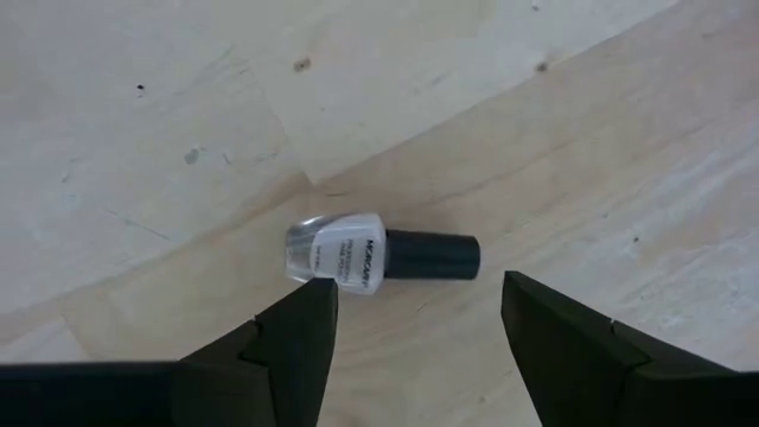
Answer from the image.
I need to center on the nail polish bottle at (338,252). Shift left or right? Left
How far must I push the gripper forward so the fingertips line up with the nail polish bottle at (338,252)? 1.3 centimeters
